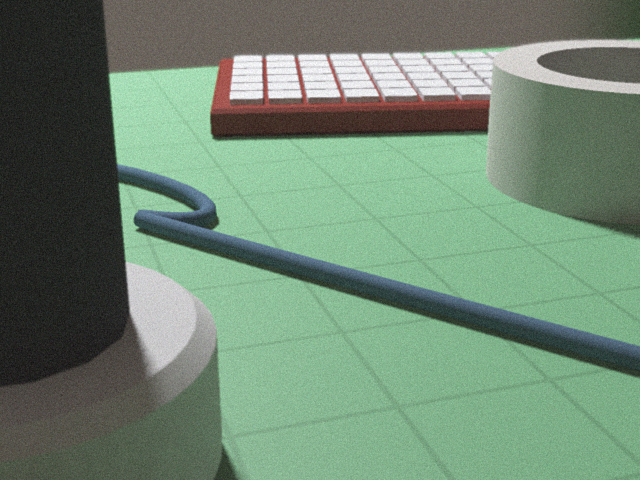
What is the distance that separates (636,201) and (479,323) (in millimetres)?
108

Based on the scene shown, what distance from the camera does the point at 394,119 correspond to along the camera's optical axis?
0.46 m

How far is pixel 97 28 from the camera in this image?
0.555 ft

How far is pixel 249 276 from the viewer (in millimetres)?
303

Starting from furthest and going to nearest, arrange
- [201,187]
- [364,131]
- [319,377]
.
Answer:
1. [364,131]
2. [201,187]
3. [319,377]

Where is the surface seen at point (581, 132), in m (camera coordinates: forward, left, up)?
(0.341, -0.094, 0.039)

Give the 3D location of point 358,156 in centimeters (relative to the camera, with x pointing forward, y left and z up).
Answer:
(42.7, -1.7, 3.8)

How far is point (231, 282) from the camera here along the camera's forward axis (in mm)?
299

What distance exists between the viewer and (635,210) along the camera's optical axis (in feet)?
1.12

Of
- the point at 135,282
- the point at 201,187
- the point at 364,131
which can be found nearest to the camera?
the point at 135,282

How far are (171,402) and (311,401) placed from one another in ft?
0.21

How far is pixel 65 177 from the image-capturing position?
0.541 ft

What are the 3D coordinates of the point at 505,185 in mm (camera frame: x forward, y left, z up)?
(376, -74, 22)

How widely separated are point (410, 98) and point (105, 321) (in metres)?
0.31

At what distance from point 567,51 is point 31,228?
30.2 centimetres

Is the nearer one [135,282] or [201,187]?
[135,282]

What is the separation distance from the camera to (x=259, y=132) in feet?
1.50

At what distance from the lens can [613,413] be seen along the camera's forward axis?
0.23 meters

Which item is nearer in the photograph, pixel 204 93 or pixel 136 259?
pixel 136 259

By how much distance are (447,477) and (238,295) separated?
0.11 metres

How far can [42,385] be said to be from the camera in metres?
0.17

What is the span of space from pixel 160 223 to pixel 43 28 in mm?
182
